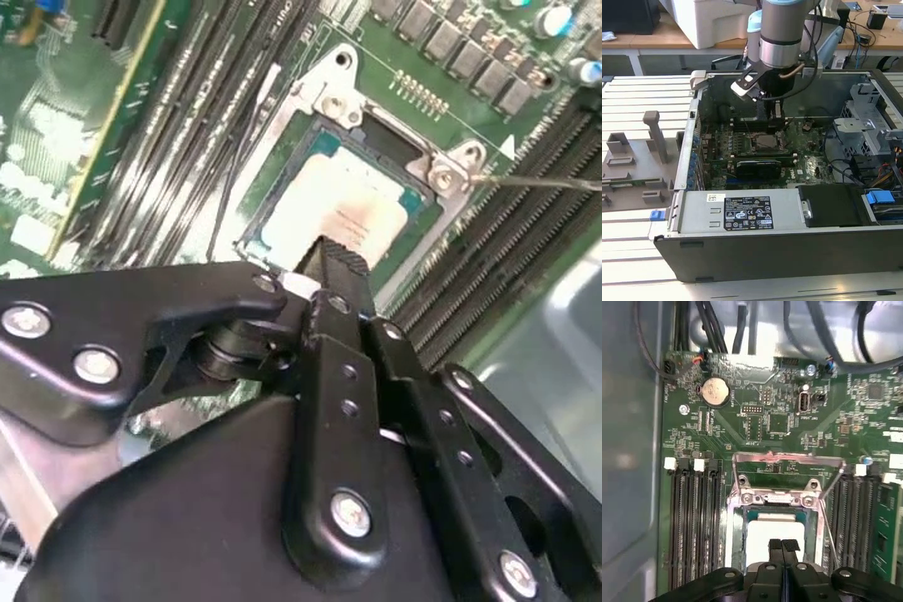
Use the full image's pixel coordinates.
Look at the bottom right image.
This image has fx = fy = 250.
Q: What does the round coin battery at pixel (x=715, y=391) measure across in centimeters?
A: 2.1cm.
Q: How far from the green motherboard at pixel (x=774, y=421) is the round coin battery at pixel (x=715, y=391) in centimeters?
A: 5.0cm.
Q: For this image, determine the depth of the green motherboard at pixel (x=774, y=421). Use centimeters.
A: 19.4cm.
Q: What's the depth of the cpu at pixel (x=759, y=536) in this frame in centimeters?
A: 18.9cm.
